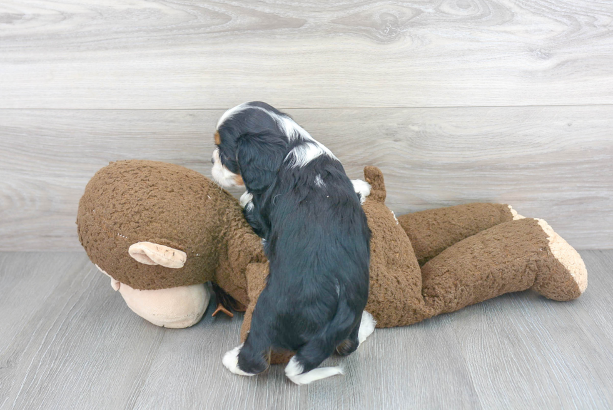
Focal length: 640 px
**Is the width of the black and white puppy seen at x=297, y=241 above 200 millimetres? Write 1 for yes and 0 for no.**
0

**which is larger the stuffed animal or the black and white puppy seen at x=297, y=241**
the stuffed animal

**Give an estimate of the distance between the black and white puppy seen at x=297, y=241 and the stuffed animal seen at x=223, y=250. (Unit: mm)**
approx. 120 millimetres

